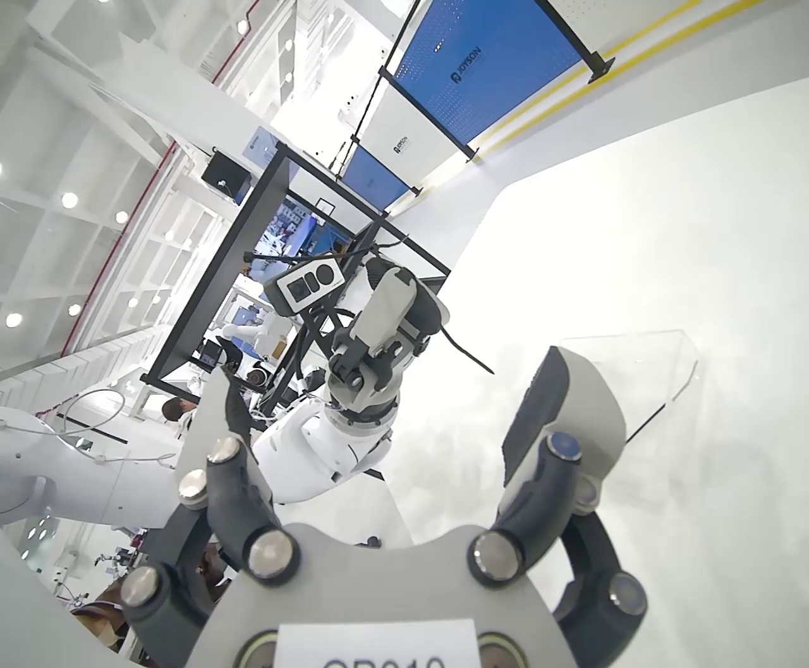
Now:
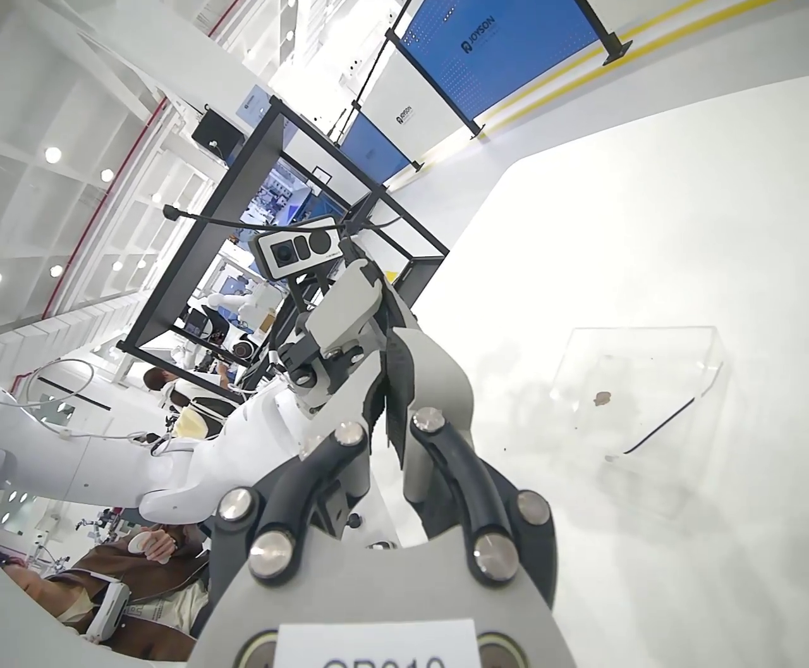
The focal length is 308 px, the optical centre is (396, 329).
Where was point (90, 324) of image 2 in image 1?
[107, 360]
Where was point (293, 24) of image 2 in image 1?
[291, 66]
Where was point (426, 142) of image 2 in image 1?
[424, 168]
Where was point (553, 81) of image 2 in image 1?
[541, 102]
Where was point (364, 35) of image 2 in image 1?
[359, 72]
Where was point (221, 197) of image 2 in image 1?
[236, 233]
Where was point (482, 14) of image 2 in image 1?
[469, 46]
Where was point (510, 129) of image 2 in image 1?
[504, 150]
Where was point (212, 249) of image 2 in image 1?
[227, 282]
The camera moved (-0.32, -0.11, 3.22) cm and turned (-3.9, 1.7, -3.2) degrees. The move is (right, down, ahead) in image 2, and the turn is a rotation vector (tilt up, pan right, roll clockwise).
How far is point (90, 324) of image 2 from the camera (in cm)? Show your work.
Match in image 1: (107, 360)
Lens distortion: too large to triangulate
Estimated depth ≈ 410.6 cm
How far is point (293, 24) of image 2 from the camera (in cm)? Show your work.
Match in image 1: (291, 66)
Lens distortion: too large to triangulate
Estimated depth ≈ 386.7 cm
